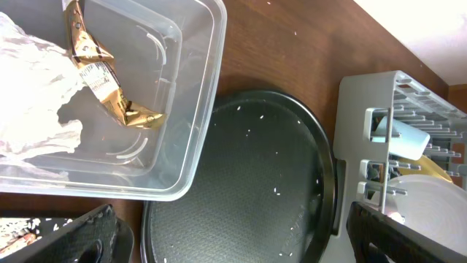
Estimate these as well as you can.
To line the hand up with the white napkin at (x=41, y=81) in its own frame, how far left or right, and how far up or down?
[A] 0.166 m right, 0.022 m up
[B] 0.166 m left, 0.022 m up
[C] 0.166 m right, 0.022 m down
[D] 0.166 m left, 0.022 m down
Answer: B
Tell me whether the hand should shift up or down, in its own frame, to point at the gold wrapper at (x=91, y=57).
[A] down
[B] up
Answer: B
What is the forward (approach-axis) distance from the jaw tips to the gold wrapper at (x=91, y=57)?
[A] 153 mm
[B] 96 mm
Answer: A
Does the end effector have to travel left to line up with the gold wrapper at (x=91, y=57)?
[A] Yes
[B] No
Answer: A
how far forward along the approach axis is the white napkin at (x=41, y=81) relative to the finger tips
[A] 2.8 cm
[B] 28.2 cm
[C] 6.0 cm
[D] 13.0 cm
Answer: D
